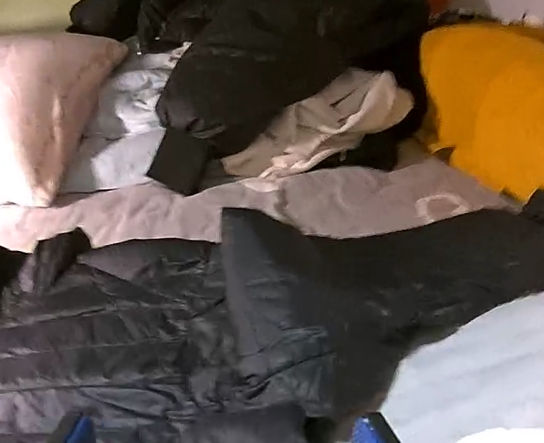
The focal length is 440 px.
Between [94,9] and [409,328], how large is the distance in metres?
0.855

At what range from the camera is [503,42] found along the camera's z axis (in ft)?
1.870

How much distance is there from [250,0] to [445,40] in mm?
343

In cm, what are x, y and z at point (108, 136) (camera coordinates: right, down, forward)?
(-29.1, -16.3, 75.3)

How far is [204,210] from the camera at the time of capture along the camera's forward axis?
0.574 metres

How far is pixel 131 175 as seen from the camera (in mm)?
692

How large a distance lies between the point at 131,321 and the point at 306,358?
16.4 centimetres

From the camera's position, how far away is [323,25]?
67.4cm

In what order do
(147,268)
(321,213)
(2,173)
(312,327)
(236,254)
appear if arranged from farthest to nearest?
(2,173) > (321,213) > (147,268) > (236,254) > (312,327)

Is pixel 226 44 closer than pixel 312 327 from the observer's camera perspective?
No

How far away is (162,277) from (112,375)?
11.4cm

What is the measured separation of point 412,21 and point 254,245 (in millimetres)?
679

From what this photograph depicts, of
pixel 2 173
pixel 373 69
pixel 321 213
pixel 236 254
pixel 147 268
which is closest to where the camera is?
pixel 236 254

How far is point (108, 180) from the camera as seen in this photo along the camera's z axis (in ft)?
2.255

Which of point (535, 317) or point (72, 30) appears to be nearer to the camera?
point (535, 317)

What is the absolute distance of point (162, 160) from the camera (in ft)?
2.112

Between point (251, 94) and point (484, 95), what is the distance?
34.5 centimetres

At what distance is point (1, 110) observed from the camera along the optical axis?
24.30 inches

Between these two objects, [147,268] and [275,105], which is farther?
[275,105]

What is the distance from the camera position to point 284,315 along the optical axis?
0.257 m

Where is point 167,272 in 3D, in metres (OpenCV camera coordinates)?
(-0.091, 0.044, 0.374)

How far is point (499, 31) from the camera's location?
0.606 meters

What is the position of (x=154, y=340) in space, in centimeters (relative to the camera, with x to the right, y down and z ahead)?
(-8.6, 8.7, 30.7)
